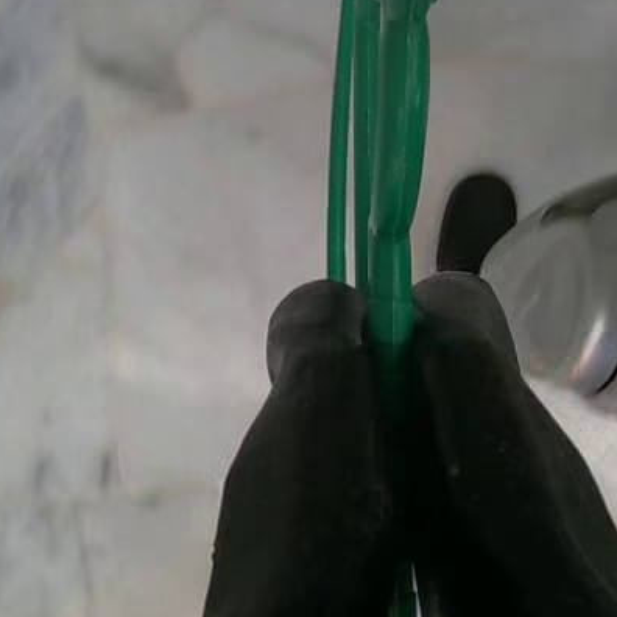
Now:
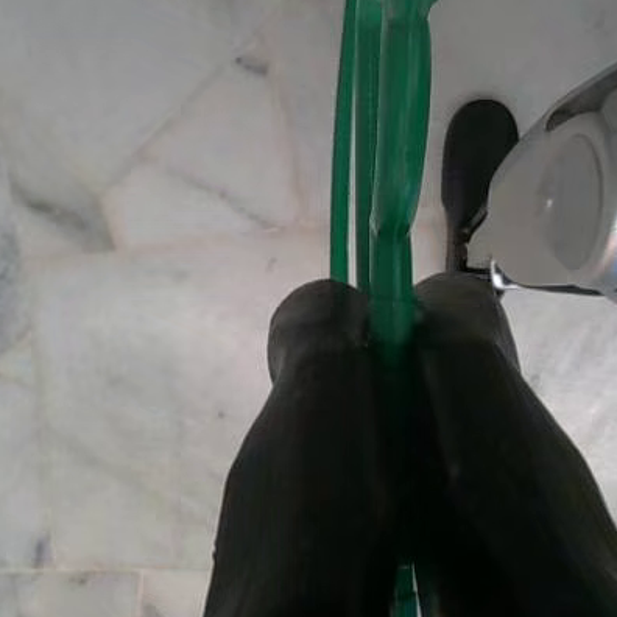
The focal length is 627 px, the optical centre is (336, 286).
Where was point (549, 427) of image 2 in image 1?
on the gripper
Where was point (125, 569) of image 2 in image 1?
[201, 480]
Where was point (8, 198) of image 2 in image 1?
[75, 63]
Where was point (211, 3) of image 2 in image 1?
out of view
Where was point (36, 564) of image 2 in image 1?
[102, 485]
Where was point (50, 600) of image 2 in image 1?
[117, 526]
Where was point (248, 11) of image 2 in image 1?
out of view
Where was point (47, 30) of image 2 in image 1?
out of view
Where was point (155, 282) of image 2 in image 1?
[231, 142]
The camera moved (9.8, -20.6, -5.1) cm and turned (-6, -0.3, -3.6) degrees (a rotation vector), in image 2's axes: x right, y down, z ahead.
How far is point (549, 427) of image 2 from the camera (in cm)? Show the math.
Match in image 1: it moves with the camera, so can't triangulate
Estimated depth ≈ 6.9 cm
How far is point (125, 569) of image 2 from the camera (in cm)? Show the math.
Match in image 1: (201, 480)
Lens distortion: small
Without the rotation = (201, 480) rotated by (6, 0.3, 3.6) degrees = (198, 402)
Disparity in y = 402 − 569 = -167 px
Pixels from centre = 402 − 286 = 116 px
Depth = (focal length × move down − pixels from centre × move ahead) ÷ disparity = (627 × (-20.6) − 116 × (-5.1)) ÷ (-167) = (-12916.2 − (-591.6)) ÷ (-167) = -12324.6 ÷ (-167) = 73.8 cm
